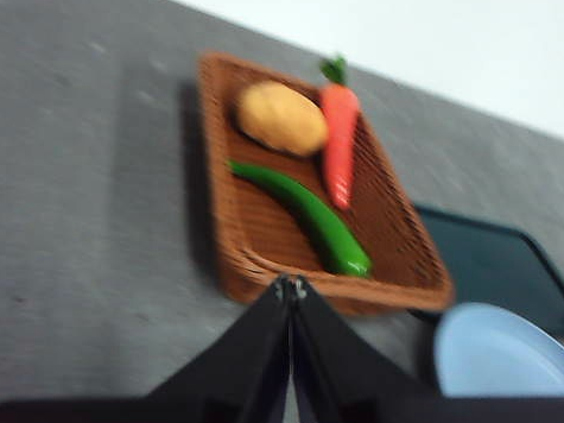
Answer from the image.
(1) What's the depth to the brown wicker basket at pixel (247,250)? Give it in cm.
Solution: 33.4
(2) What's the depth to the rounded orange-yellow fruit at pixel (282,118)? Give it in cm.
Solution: 50.0
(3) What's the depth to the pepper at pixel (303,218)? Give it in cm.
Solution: 45.5
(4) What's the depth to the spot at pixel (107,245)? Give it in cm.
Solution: 37.3
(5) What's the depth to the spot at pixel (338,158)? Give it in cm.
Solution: 52.4
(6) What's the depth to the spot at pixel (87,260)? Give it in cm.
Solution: 35.7
